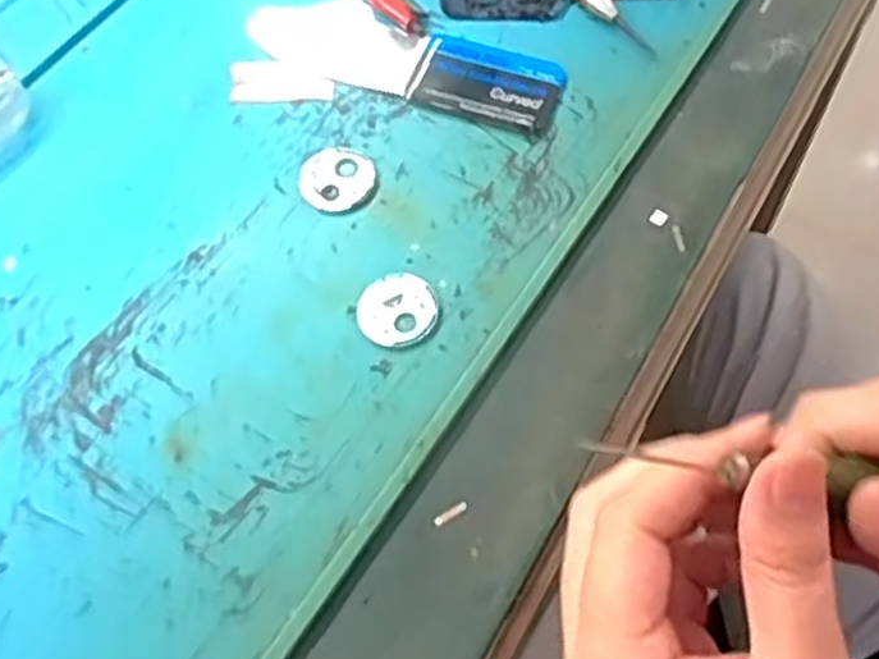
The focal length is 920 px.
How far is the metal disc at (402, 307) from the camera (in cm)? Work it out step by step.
Endpoints: (354, 312), (440, 312)
Physical size ≈ 2.8 cm
Apparent size = 440 − 354 = 86 px
Distance = focal length × physical size ÷ apparent size = 920 × 2.8 ÷ 86 = 30.0 cm
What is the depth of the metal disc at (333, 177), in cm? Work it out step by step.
Endpoints: (298, 181), (378, 181)
Physical size ≈ 2.8 cm
Apparent size = 378 − 298 = 80 px
Distance = focal length × physical size ÷ apparent size = 920 × 2.8 ÷ 80 = 32.2 cm
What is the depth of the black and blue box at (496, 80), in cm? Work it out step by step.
Endpoints: (421, 68), (558, 105)
Physical size ≈ 5.3 cm
Apparent size = √((558 − 421)² + (105 − 68)²) = 142 px
Distance = focal length × physical size ÷ apparent size = 920 × 5.3 ÷ 142 = 34.3 cm
